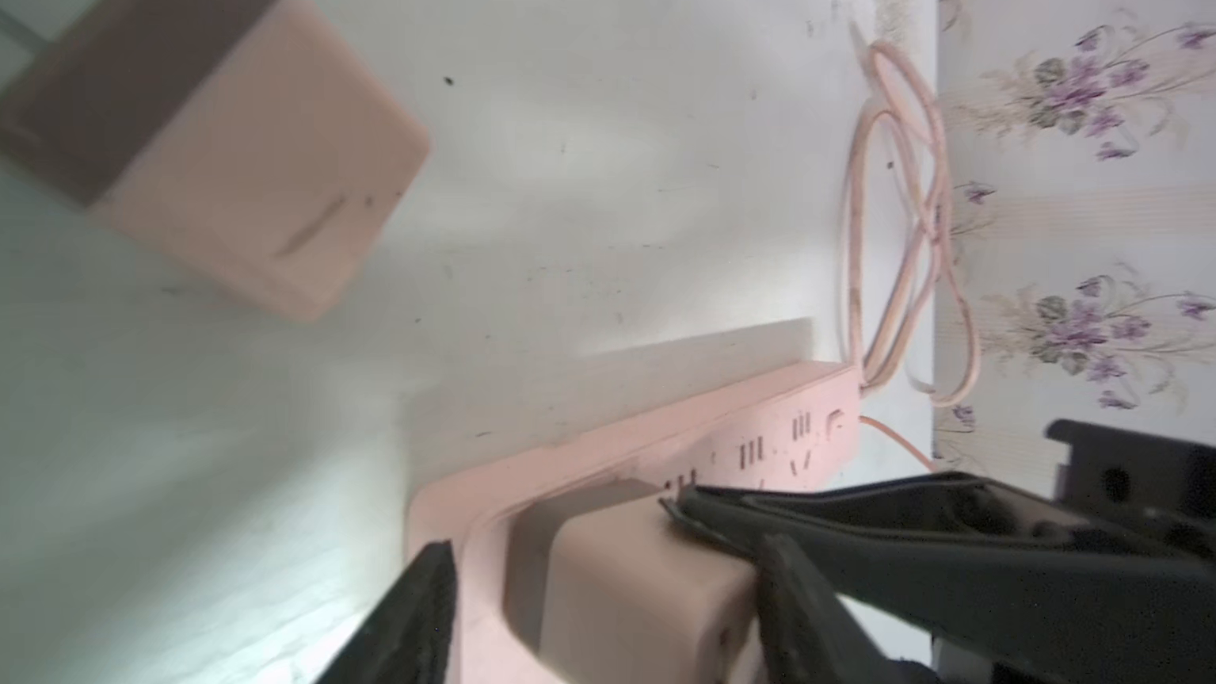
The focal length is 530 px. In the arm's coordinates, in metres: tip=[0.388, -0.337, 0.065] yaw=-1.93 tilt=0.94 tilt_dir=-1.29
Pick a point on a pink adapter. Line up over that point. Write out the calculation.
Pink adapter: pixel (631, 619)
Spot straight below the gripper: (601, 563)
Offset right in the picture ≈ -0.003 m
Offset up in the picture ≈ -0.003 m
Picture right, in the arm's axes = (cos(yaw), sin(yaw)) = (cos(-1.93), sin(-1.93)) = (-0.352, -0.936)
Picture up, in the arm's axes = (-sin(yaw), cos(yaw)) = (0.936, -0.352)
Move = offset right * picture right + offset up * picture up = -0.003 * (-0.352, -0.936) + (-0.003) * (0.936, -0.352) = (-0.002, 0.004) m
New position = tip + move = (0.388, -0.337) + (-0.002, 0.004) = (0.386, -0.333) m
Length of the move = sqrt((-0.002)^2 + 0.004^2) = 0.004 m
Already lined up (within 0.02 m)? 0.004 < 0.02, so yes
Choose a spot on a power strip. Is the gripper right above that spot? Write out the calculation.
Power strip: pixel (722, 439)
Spot straight below the gripper: (601, 563)
Offset right in the picture ≈ 0.077 m
Offset up in the picture ≈ 0.001 m
Picture right, in the arm's axes = (cos(yaw), sin(yaw)) = (cos(-1.93), sin(-1.93)) = (-0.352, -0.936)
Picture up, in the arm's axes = (-sin(yaw), cos(yaw)) = (0.936, -0.352)
Move = offset right * picture right + offset up * picture up = 0.077 * (-0.352, -0.936) + 0.001 * (0.936, -0.352) = (-0.026, -0.072) m
New position = tip + move = (0.388, -0.337) + (-0.026, -0.072) = (0.362, -0.409) m
Length of the move = sqrt((-0.026)^2 + (-0.072)^2) = 0.077 m
Lined up (within 0.02 m)? 0.077 >= 0.02, so no
